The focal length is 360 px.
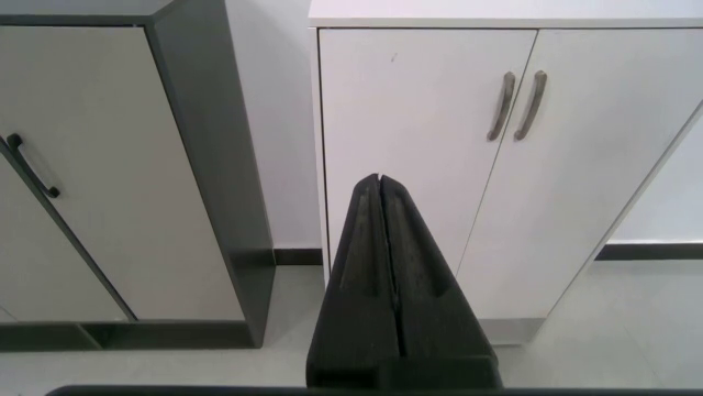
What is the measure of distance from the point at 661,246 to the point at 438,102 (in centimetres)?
109.8

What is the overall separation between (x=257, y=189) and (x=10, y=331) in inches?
26.95

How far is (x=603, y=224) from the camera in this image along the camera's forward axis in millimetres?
622

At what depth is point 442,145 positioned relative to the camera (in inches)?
19.76

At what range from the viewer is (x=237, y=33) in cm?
66.3

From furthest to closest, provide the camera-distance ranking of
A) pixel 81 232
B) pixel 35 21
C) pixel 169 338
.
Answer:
1. pixel 169 338
2. pixel 81 232
3. pixel 35 21

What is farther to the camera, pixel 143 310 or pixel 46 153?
pixel 143 310

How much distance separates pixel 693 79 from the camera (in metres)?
0.445

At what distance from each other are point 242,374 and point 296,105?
651mm

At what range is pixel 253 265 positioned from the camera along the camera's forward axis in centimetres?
84.2

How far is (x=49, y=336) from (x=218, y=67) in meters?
0.798

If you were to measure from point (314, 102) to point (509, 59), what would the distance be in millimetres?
242

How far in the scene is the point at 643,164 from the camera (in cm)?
53.4

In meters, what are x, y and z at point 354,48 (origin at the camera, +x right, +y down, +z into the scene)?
(0.004, -0.180, 0.414)

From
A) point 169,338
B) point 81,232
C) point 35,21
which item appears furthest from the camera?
point 169,338

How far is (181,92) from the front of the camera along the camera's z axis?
1.578 ft

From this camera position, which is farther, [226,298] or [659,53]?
[226,298]

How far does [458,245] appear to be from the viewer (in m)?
0.642

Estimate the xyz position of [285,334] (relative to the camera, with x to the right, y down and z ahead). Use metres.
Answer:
(-0.174, 0.346, 0.940)

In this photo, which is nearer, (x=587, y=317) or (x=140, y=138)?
(x=140, y=138)

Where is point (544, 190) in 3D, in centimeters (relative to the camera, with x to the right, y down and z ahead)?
(30.7, -2.0, 56.4)

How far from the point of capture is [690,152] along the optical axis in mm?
872

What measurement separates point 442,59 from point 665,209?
993 mm
